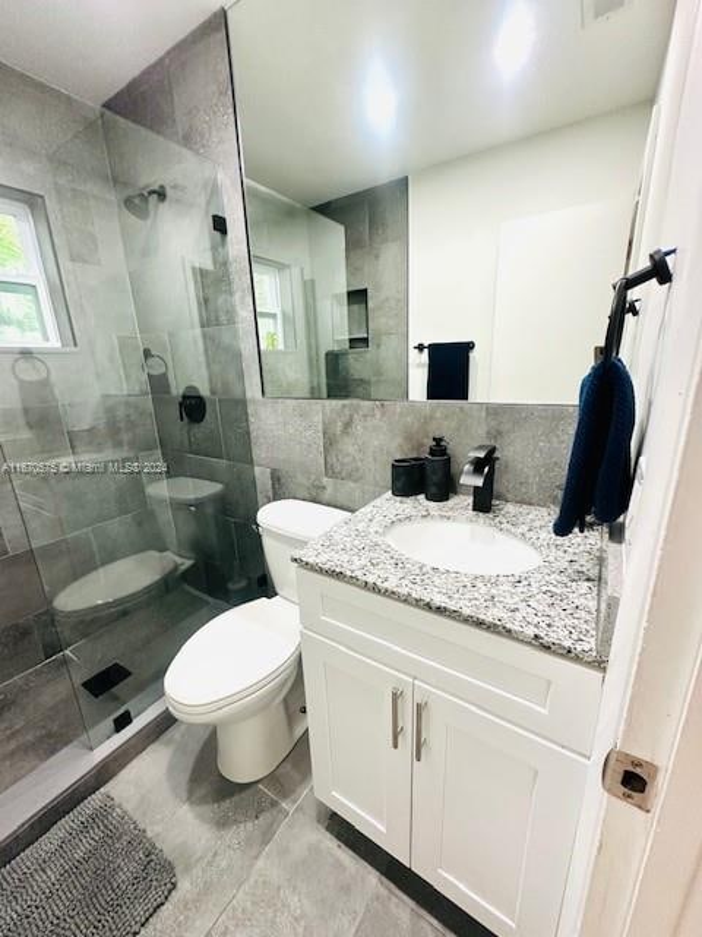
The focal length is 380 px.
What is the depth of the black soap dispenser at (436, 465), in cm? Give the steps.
Edge pixels: (439, 436), (437, 502)
Real size ≈ 20.8 cm
Apparent size = √((439 - 437)² + (502 - 436)²) = 66 px
Depth = focal length · real size / apparent size = 380 · 20.8 / 66 = 119.8 cm
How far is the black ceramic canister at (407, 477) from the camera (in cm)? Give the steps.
Edge pixels: (408, 457), (408, 497)
Real size ≈ 13.3 cm
Apparent size = 497 - 457 = 40 px
Depth = focal length · real size / apparent size = 380 · 13.3 / 40 = 126.3 cm
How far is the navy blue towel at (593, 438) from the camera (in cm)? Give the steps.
Edge pixels: (616, 357), (582, 531)
Real size ≈ 27.7 cm
Apparent size = √((616 - 582)² + (531 - 357)²) = 177 px
Depth = focal length · real size / apparent size = 380 · 27.7 / 177 = 59.5 cm
